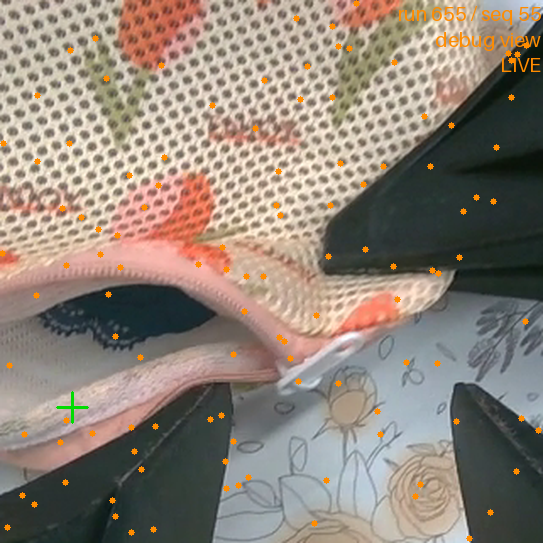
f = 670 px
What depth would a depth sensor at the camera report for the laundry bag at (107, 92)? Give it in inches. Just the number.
6.1

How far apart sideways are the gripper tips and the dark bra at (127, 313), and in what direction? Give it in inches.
left by 2.1

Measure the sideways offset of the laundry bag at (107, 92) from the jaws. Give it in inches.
left by 2.2

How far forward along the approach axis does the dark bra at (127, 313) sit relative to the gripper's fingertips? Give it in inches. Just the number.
1.1

